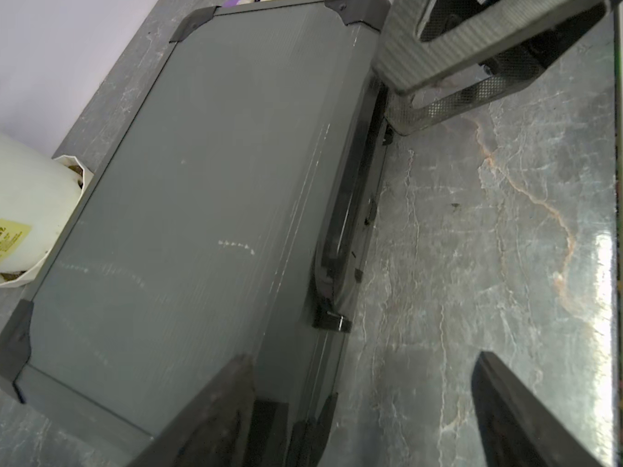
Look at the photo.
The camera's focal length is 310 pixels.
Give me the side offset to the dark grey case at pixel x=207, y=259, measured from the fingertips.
0.085 metres left
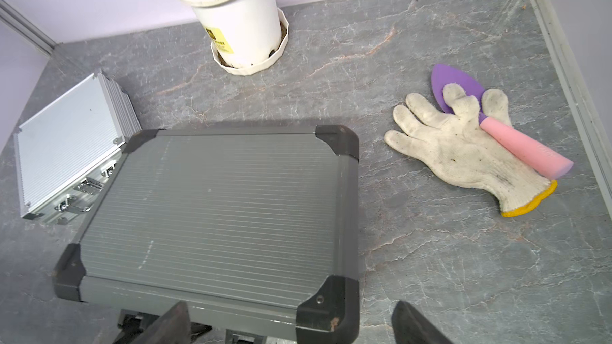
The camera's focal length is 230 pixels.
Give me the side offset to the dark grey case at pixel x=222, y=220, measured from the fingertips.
0.077 metres left
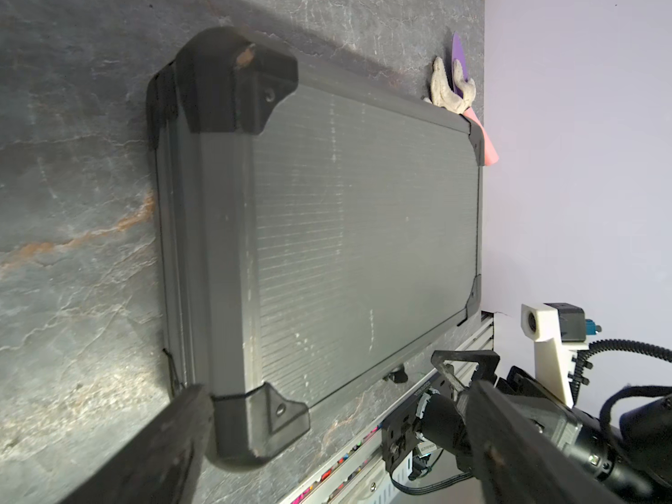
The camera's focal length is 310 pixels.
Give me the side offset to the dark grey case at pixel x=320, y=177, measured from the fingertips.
0.007 metres left
